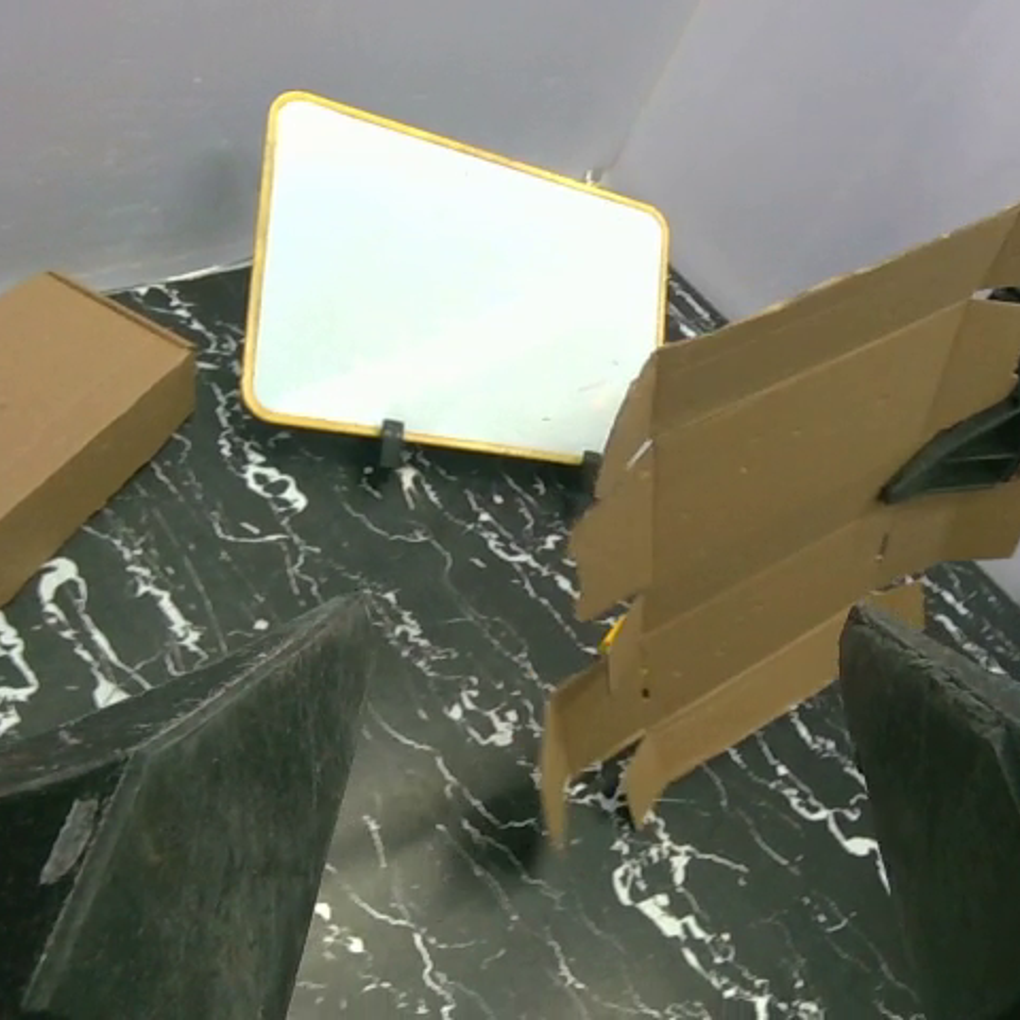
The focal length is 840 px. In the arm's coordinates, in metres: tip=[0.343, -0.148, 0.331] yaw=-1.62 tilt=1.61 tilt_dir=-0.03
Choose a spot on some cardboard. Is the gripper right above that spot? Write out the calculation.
Cardboard: at (66, 387)
Spot straight below the gripper: (274, 999)
Gap right in the image ~ -0.186 m
Gap up in the image ~ 0.253 m
Image right, in the arm's axes = (cos(yaw), sin(yaw)) = (cos(-1.62), sin(-1.62)) = (-0.049, -0.999)
Image up, in the arm's axes = (-sin(yaw), cos(yaw)) = (0.999, -0.049)
Move = gap right * image right + gap up * image up = -0.186 * (-0.049, -0.999) + 0.253 * (0.999, -0.049) = (0.262, 0.173) m
New position = tip + move = (0.343, -0.148) + (0.262, 0.173) = (0.605, 0.025) m
Length of the move = sqrt(0.262**2 + 0.173**2) = 0.314 m
Lined up (within 0.02 m)? 0.314 >= 0.02, so no
